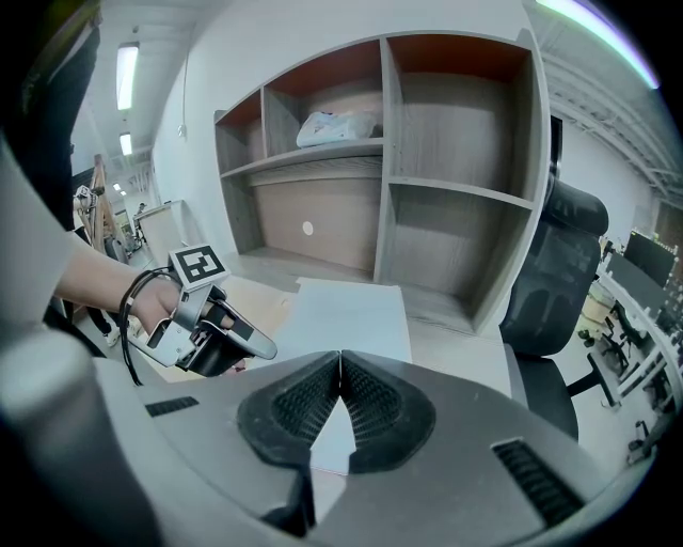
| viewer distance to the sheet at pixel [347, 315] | 283mm |
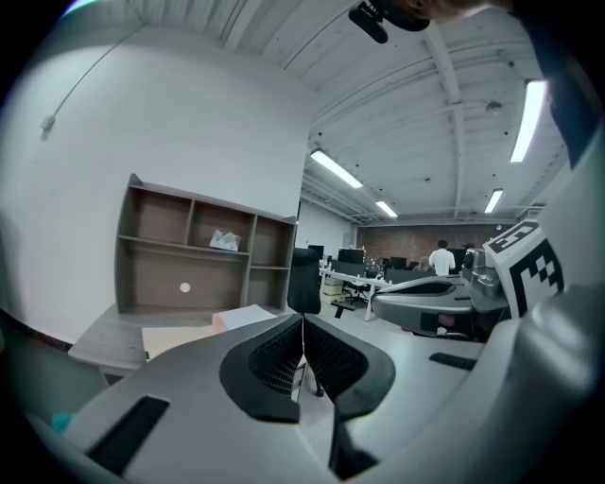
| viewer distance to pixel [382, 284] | 2172mm |
